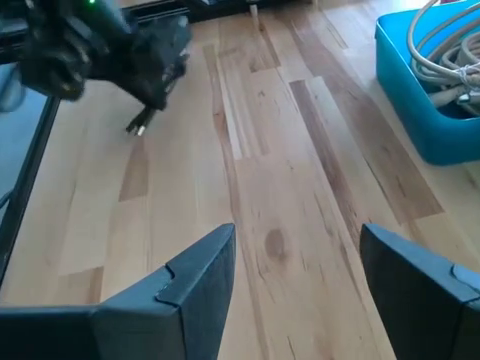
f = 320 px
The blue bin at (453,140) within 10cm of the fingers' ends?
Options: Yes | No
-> No
